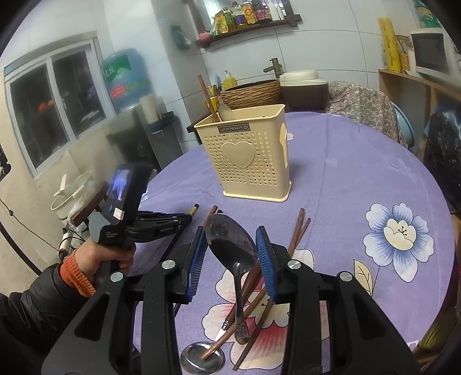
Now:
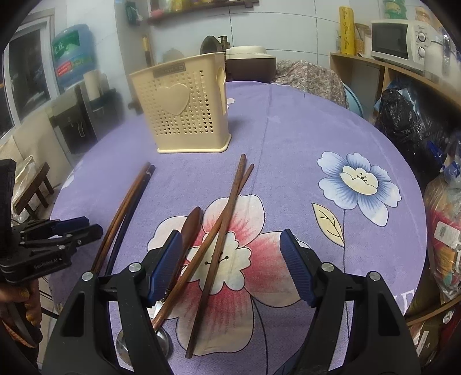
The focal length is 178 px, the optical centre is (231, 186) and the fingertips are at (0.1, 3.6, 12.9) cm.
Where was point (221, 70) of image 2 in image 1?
[282, 127]
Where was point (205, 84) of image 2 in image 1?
[269, 144]
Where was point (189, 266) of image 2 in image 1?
[249, 306]
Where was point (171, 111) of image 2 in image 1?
[238, 164]
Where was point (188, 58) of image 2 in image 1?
[252, 119]
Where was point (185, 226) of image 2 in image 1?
[250, 274]
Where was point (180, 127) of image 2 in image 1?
[246, 177]
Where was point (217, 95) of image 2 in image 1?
[279, 153]
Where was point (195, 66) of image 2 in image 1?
[259, 127]
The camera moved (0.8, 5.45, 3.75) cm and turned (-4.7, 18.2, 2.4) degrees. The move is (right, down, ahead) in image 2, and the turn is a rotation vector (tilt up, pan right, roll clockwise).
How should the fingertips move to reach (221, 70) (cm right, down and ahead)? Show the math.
Same point in image 1: (282, 127)
Lens distortion: too large to triangulate
Estimated depth ≈ 21.5 cm
Right of the camera ≈ -1.4 cm
Down from the camera ≈ -16.5 cm
Offset = (right, down, depth) - fingertips = (-1.4, -16.5, 21.5) - (0.1, 3.6, 12.9) = (-1.5, -20.1, 8.6) cm
Would closing now pinch that exact spot? no
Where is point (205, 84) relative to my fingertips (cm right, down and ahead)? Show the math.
Same point in image 1: (269, 144)
Lens distortion: too large to triangulate
Estimated depth ≈ 20.4 cm
Right of the camera ≈ -3.4 cm
Down from the camera ≈ -13.4 cm
Offset = (right, down, depth) - fingertips = (-3.4, -13.4, 20.4) - (0.1, 3.6, 12.9) = (-3.5, -17.0, 7.5) cm
Would closing now pinch that exact spot? no
